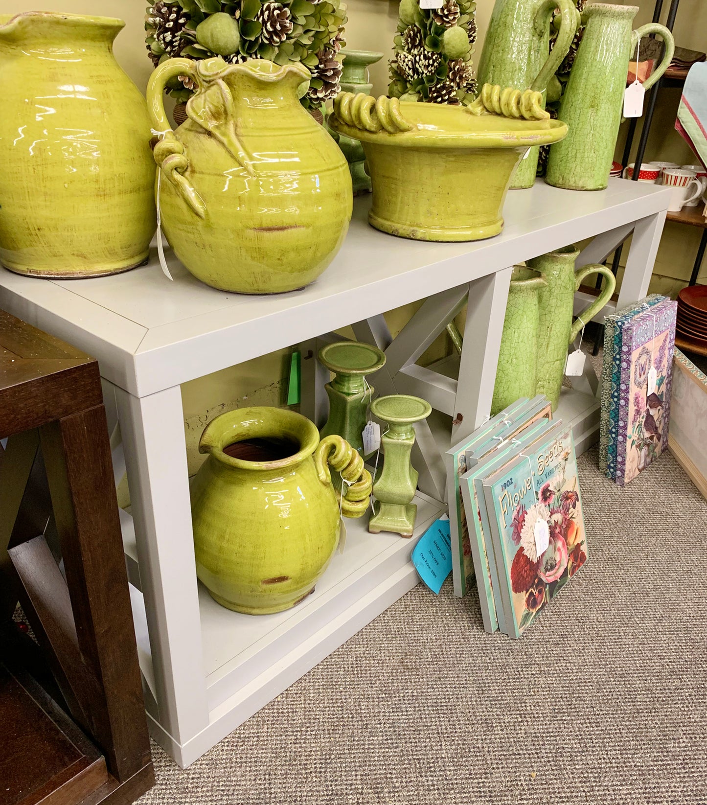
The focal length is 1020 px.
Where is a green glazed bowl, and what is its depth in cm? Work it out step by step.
Position in the image: (443, 160)
Opposite edges: (367, 165), (565, 134)
Size in the image = sqrt((565 - 367)**2 + (165 - 134)**2) = 200 px
Actual size ~ 30.2 cm
Depth = focal length * actual size / size in the image = 1020 * 30.2 / 200 = 154.0 cm
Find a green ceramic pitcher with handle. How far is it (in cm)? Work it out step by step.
Position in the image: (561, 313)
Opposite edges: (553, 410), (574, 247)
Size in the image = sqrt((574 - 553)**2 + (410 - 247)**2) = 164 px
Actual size ~ 32.4 cm
Depth = focal length * actual size / size in the image = 1020 * 32.4 / 164 = 201.5 cm
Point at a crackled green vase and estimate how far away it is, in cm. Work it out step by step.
Position in the image: (598, 96)
Opposite edges: (569, 189), (627, 6)
Size in the image = sqrt((627 - 569)**2 + (189 - 6)**2) = 192 px
Actual size ~ 35.6 cm
Depth = focal length * actual size / size in the image = 1020 * 35.6 / 192 = 189.1 cm
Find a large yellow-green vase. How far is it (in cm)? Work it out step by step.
Position in the image: (249, 177)
Opposite edges: (209, 59), (287, 290)
Size in the image = sqrt((287 - 209)**2 + (290 - 59)**2) = 244 px
Actual size ~ 30.0 cm
Depth = focal length * actual size / size in the image = 1020 * 30.0 / 244 = 125.4 cm
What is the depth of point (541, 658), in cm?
164.9
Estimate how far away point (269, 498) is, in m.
1.464
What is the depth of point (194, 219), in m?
1.262
